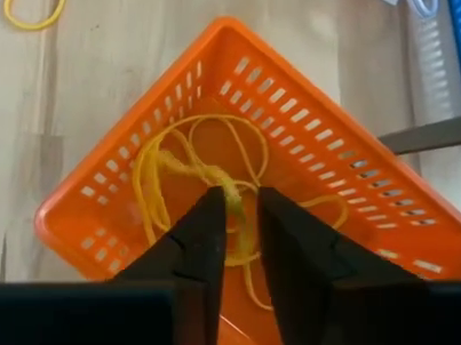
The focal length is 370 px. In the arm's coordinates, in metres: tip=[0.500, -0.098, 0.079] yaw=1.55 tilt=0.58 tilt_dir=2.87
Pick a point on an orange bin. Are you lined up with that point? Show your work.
Orange bin: pixel (251, 170)
Where the gripper would land: (206, 214)
Error right in the image ~ 0.024 m
Error up in the image ~ 0.023 m
Image right, in the arm's axes = (cos(yaw), sin(yaw)) = (cos(1.55), sin(1.55)) = (0.021, 1.000)
Image up, in the arm's axes = (-sin(yaw), cos(yaw)) = (-1.000, 0.021)
Move = error right * image right + error up * image up = 0.024 * (0.021, 1.000) + 0.023 * (-1.000, 0.021) = (-0.022, 0.024) m
Target = tip + move = (0.500, -0.098) + (-0.022, 0.024) = (0.478, -0.074) m
Distance to move = sqrt((-0.022)**2 + 0.024**2) = 0.033 m
Lined up (within 0.02 m)? 0.033 >= 0.02, so no
